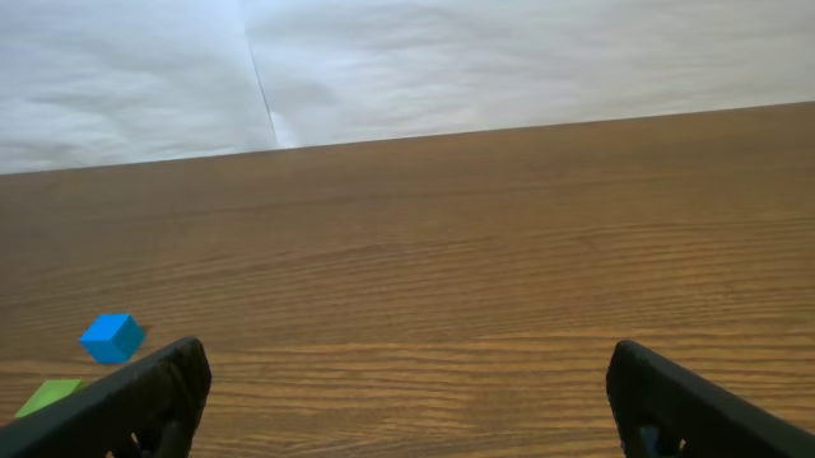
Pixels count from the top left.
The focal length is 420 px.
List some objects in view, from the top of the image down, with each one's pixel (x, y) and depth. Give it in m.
1. blue cube: [111, 339], 0.312 m
2. green block: [50, 392], 0.270 m

